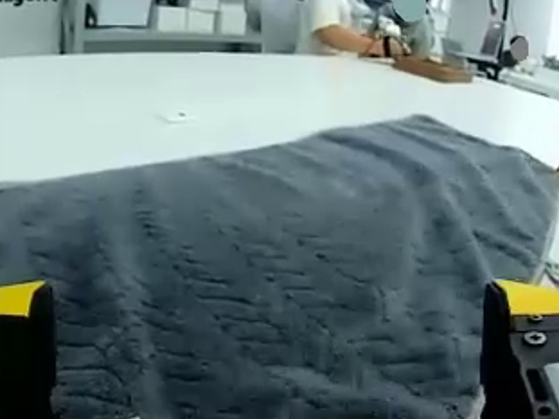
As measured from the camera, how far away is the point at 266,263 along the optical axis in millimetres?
255

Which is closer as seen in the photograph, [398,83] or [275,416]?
[275,416]

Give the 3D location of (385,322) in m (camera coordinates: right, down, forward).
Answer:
(0.063, 0.070, 0.218)

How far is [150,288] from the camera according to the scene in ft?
0.703

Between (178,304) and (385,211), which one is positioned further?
(385,211)

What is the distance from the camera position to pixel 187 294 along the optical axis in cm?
21.7

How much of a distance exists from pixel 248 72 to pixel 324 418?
883 millimetres

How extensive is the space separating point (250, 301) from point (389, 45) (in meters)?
1.710

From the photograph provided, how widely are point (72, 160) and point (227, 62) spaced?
79.3 centimetres

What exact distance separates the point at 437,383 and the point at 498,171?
0.391m

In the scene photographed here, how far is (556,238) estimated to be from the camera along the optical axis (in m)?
0.330

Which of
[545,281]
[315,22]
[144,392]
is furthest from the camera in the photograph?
[315,22]

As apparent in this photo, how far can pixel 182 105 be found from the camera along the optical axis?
1.883 feet

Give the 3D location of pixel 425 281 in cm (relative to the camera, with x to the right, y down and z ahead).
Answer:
(10.3, 5.5, 25.7)

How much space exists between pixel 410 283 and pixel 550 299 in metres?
0.163

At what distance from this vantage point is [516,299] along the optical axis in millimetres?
98

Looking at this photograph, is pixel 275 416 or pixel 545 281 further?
pixel 545 281

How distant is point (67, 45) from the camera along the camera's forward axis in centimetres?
208.2

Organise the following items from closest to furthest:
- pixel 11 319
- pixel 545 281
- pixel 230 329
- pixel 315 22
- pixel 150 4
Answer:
pixel 11 319 → pixel 230 329 → pixel 545 281 → pixel 315 22 → pixel 150 4

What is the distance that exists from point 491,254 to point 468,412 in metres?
0.171

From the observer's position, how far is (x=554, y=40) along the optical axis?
13.958ft

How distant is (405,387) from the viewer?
0.176 meters

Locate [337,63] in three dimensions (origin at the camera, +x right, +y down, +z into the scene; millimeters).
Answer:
(219, -534, 1331)
